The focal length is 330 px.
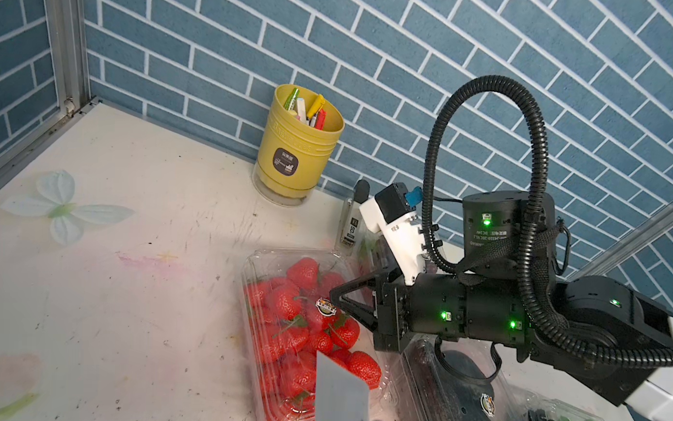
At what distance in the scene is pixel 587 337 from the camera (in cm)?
20.4

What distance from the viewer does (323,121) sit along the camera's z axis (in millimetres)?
544

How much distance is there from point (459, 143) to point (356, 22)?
28.0cm

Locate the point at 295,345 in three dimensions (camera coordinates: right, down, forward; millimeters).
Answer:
(-43, 138, 350)

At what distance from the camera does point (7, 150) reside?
0.449 metres

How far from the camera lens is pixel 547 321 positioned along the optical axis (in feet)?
0.696

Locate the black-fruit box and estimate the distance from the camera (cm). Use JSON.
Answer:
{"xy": [473, 413], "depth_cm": 35.3}

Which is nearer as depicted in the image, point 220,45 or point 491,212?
point 491,212

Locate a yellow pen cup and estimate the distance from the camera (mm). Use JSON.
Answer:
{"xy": [298, 146], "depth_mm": 501}

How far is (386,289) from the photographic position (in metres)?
0.294

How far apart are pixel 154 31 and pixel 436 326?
1.728 ft

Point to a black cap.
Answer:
(361,190)

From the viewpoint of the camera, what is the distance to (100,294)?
0.368 m

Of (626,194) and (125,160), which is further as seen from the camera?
(626,194)

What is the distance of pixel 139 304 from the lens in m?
0.375

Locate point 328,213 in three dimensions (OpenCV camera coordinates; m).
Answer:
(-0.011, 0.009, 0.611)

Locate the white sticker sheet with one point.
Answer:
(342,413)

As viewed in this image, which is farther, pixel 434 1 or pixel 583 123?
pixel 583 123

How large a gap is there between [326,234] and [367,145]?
182 millimetres

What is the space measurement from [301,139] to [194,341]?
283 mm

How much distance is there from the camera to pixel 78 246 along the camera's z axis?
394 mm
